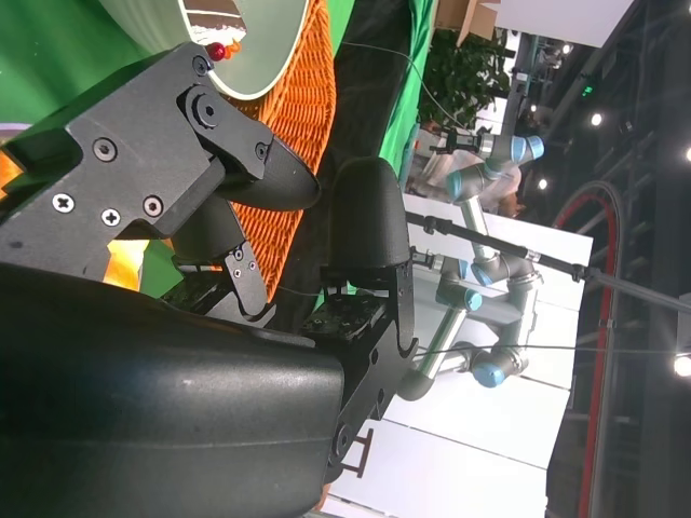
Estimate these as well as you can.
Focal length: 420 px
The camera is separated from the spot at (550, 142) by 5.1 meters.
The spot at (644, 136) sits 3.9 meters from the camera.
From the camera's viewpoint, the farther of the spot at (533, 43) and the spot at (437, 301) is the spot at (533, 43).
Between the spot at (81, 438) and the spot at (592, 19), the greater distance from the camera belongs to the spot at (592, 19).
